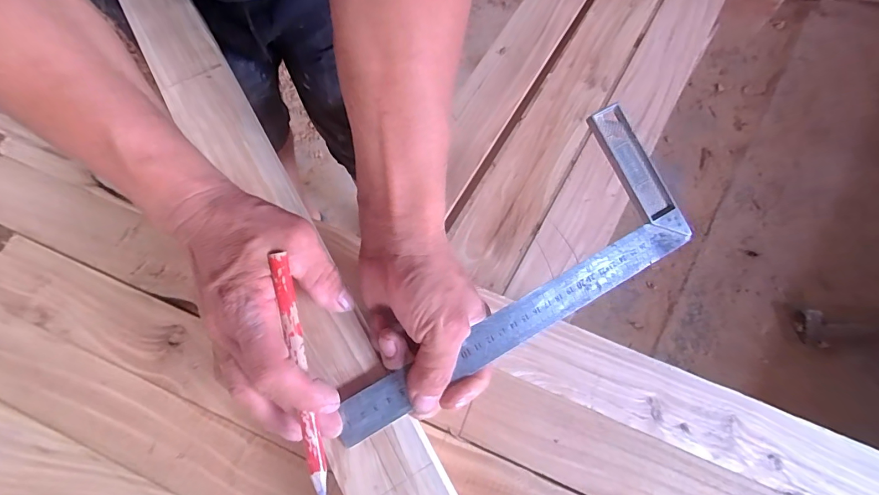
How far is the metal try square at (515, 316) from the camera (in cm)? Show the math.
Edge pixels: (339, 410), (675, 201)
Real span ≈ 28.9 cm
Apparent span = √((675 - 339)² + (410 - 201)²) = 396 px
Focal length ≈ 410 px
Depth = focal length · real span / apparent span = 410 · 28.9 / 396 = 29.9 cm
